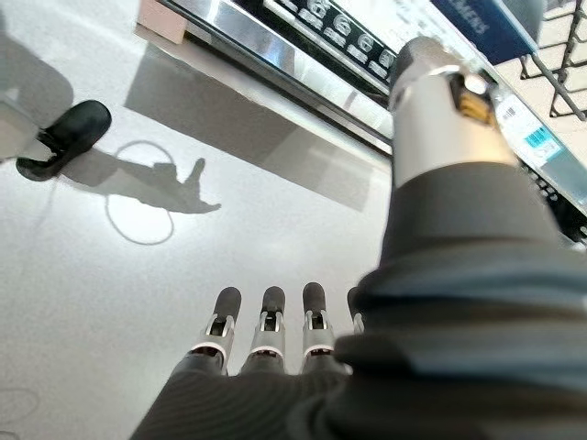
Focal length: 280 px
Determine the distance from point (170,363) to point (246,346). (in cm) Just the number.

18.1

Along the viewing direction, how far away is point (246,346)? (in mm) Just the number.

733

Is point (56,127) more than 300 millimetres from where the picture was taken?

Yes.

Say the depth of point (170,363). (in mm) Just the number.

671

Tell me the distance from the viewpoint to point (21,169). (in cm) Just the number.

50.6

